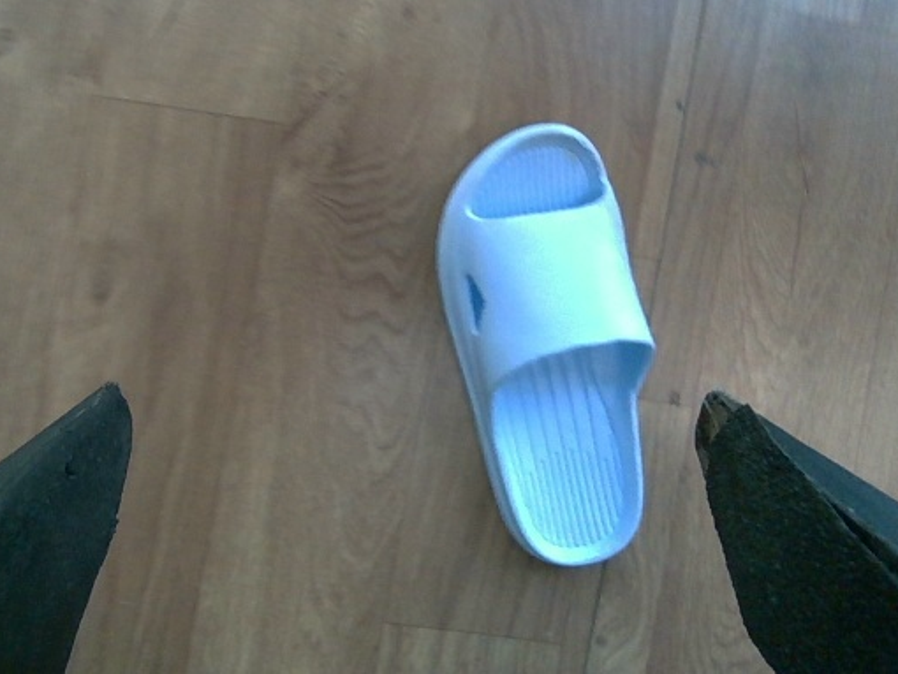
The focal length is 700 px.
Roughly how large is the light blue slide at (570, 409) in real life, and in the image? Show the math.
Physical size ≈ 23.7 cm
Edge pixels: (501, 140), (608, 556)
Apparent size = √((608 - 501)² + (556 - 140)²) = 430 px
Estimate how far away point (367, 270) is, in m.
0.400
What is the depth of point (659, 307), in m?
0.412
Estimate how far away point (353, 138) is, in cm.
40.0
